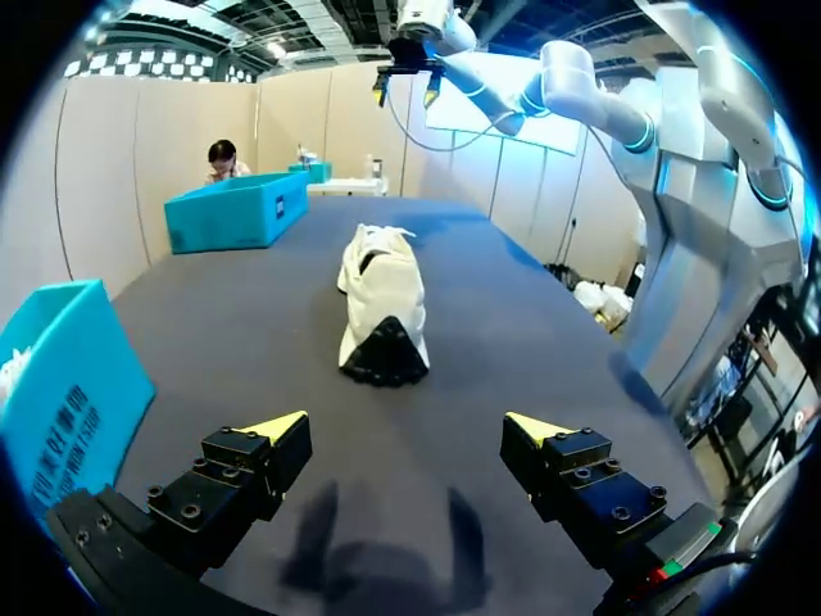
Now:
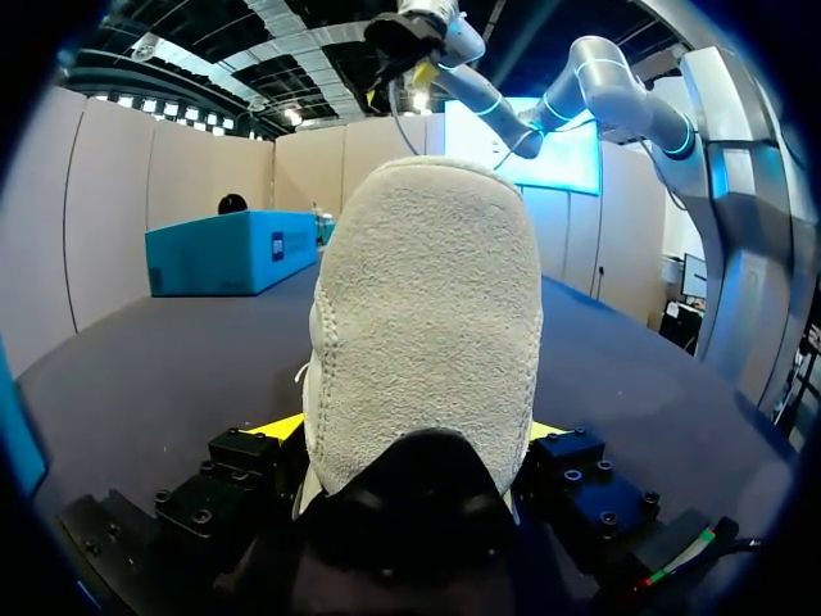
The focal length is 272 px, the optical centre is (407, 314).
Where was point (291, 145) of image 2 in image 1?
[277, 88]
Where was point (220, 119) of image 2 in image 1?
[198, 59]
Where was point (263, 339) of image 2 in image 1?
[286, 283]
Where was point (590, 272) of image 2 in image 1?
[563, 223]
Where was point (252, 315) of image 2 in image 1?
[270, 265]
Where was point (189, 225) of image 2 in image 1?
[208, 196]
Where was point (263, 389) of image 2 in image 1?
[296, 312]
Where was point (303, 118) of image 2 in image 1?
[287, 51]
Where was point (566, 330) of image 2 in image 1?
[485, 280]
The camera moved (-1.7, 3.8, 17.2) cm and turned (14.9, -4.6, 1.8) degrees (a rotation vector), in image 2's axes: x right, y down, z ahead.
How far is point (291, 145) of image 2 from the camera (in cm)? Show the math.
Same point in image 1: (277, 88)
Lens distortion: too large to triangulate
Estimated depth: about 219.1 cm
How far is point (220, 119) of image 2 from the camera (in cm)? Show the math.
Same point in image 1: (198, 59)
Lens distortion: too large to triangulate
Estimated depth: about 317.6 cm
